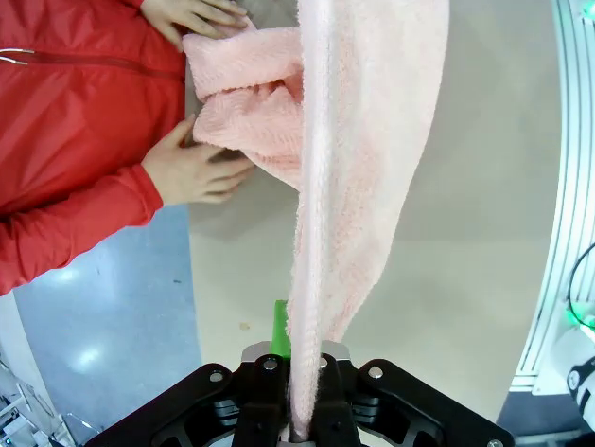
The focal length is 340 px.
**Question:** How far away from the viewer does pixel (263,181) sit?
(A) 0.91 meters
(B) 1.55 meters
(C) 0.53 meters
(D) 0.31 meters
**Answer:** C

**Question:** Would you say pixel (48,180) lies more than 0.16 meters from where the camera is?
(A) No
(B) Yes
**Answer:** B

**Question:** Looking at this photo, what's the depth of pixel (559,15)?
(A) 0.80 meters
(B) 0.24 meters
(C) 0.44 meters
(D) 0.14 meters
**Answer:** C

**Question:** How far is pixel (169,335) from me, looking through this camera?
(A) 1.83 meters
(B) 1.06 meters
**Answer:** A

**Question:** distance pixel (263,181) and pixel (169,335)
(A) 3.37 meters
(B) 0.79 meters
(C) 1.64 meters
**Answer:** C

